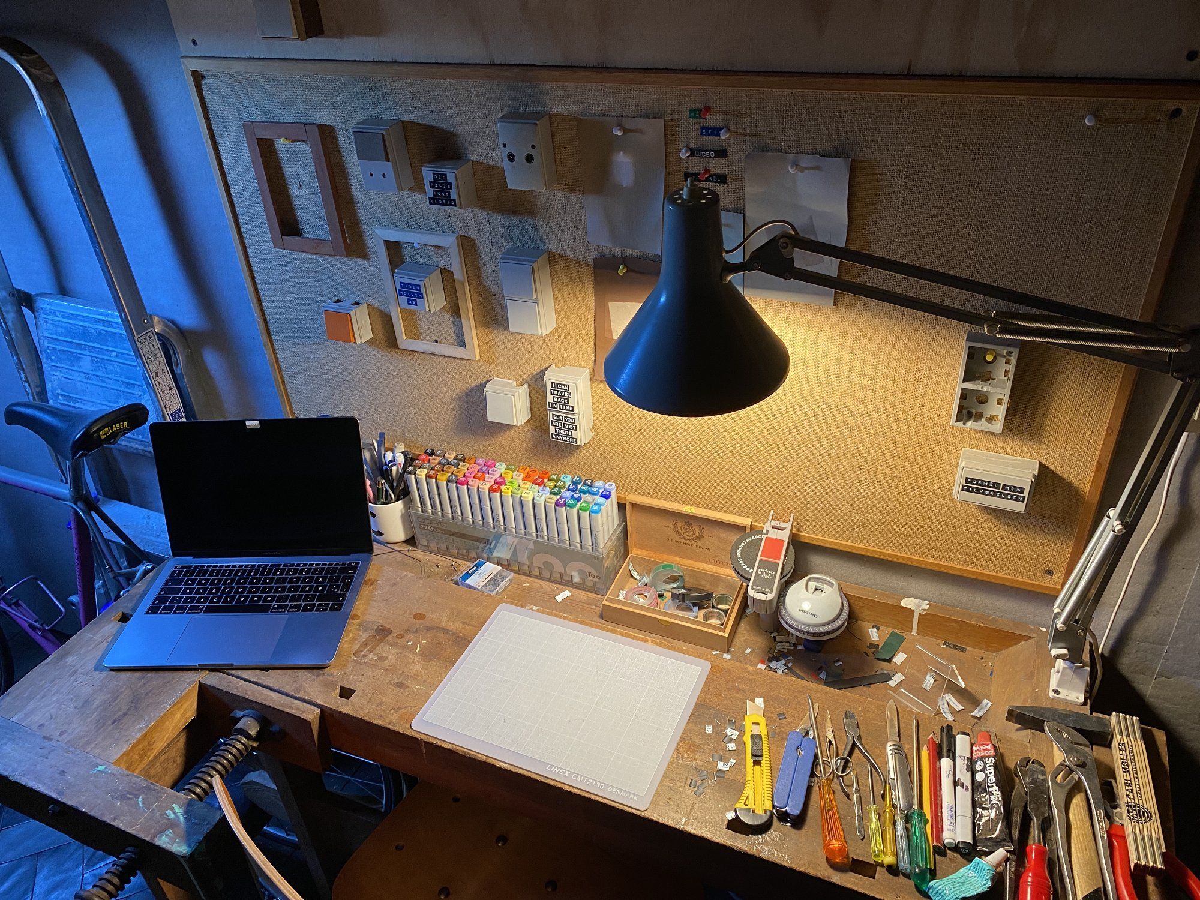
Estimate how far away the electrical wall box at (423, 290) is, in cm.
153.0
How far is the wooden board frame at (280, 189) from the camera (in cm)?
152.0
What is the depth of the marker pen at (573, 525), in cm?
156.0
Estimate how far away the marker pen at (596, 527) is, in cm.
154.6
